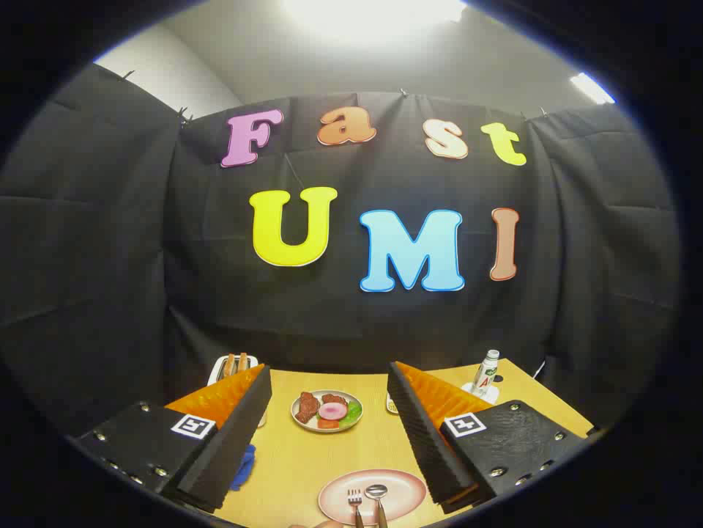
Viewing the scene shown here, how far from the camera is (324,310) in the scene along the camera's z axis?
2.447 ft

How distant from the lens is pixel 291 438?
1.339 feet

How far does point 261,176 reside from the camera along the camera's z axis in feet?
2.349

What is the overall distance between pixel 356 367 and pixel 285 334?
11.16 inches

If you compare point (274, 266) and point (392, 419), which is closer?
point (392, 419)

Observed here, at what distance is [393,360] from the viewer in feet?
2.524

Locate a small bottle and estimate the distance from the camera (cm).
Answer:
(486, 370), 55.5 cm

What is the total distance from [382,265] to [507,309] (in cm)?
57.6

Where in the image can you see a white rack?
(232, 364)

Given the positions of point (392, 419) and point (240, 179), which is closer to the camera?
point (392, 419)

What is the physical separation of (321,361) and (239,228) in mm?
595

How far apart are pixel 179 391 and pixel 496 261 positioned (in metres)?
1.415

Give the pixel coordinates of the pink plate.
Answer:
[400,490]

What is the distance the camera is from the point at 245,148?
2.320ft

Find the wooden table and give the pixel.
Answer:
[298,455]

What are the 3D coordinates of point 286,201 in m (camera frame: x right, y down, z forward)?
(-0.208, -0.235, 0.722)

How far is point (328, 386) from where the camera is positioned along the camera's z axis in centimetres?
69.5

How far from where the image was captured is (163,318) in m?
0.680

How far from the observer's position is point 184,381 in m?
0.687

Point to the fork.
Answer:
(356,502)

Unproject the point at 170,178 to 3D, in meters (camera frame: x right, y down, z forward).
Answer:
(-0.731, -0.411, 0.691)
